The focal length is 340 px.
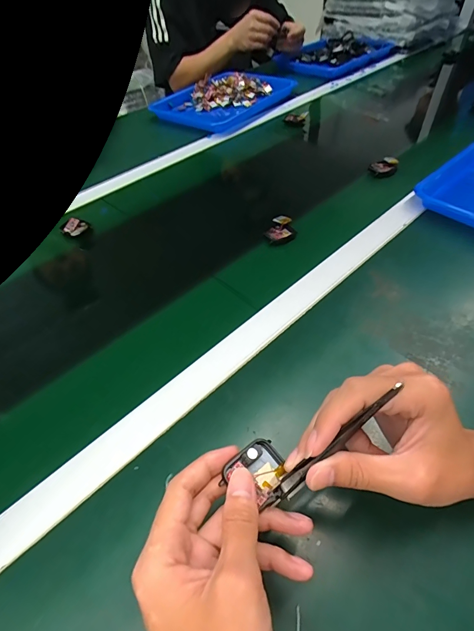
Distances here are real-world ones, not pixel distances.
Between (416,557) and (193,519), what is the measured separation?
17.1 cm

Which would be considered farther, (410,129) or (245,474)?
(410,129)

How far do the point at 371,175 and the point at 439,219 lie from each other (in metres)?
0.155

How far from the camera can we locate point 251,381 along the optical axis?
1.155ft

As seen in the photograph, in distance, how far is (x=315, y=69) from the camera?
0.957 m

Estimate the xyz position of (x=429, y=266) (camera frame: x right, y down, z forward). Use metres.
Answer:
(0.263, -0.067, 0.464)

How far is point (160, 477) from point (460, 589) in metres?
0.241

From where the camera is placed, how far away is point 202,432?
321 mm

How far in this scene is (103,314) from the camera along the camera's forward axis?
1.121m

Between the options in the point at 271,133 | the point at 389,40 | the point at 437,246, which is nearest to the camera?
the point at 437,246

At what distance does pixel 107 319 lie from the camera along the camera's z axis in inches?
44.50

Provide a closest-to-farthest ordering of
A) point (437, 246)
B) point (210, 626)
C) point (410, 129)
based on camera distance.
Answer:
point (210, 626), point (437, 246), point (410, 129)

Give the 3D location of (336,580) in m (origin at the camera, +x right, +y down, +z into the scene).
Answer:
(0.072, 0.194, 0.248)

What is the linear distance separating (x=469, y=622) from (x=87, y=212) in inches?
26.46

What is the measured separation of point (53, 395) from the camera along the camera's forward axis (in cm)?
39.1

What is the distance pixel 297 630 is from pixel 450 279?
41.4 cm

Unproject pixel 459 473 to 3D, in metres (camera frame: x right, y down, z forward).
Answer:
(0.137, 0.098, 0.209)

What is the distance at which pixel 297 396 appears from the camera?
13.59 inches

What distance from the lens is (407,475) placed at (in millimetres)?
201

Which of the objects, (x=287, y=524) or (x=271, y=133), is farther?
(x=271, y=133)

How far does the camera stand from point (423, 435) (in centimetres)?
20.9

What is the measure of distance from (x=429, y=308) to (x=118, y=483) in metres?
0.388

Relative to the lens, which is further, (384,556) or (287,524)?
(384,556)
